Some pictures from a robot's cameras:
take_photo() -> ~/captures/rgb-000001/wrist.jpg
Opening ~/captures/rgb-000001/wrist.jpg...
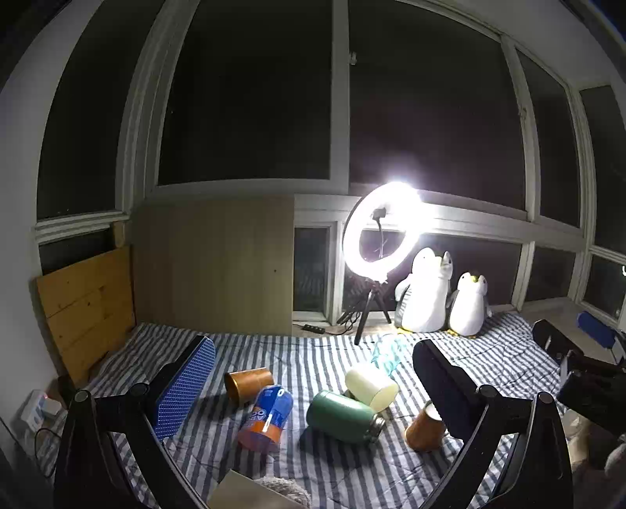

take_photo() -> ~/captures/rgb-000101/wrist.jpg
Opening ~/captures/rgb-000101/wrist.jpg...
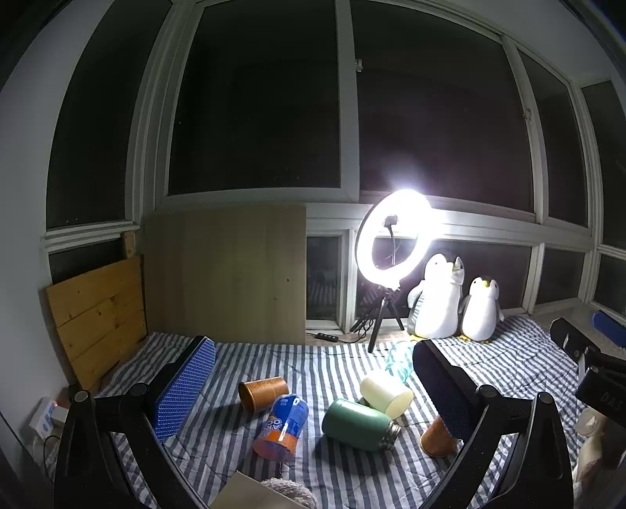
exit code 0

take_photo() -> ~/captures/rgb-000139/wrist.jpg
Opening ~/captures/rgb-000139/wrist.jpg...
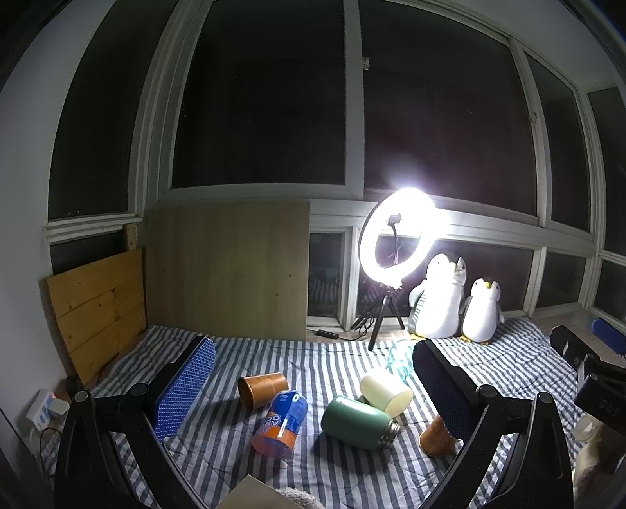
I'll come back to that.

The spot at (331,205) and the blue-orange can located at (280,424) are 58 centimeters apart.
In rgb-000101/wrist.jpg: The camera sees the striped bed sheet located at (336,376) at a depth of 54 centimeters.
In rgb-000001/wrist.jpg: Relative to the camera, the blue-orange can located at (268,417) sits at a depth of 33 centimeters.
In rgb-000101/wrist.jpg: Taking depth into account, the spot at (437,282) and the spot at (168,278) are 87 centimeters apart.
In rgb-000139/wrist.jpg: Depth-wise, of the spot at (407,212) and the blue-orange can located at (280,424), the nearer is the blue-orange can located at (280,424).
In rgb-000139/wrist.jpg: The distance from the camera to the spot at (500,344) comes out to 58 centimeters.
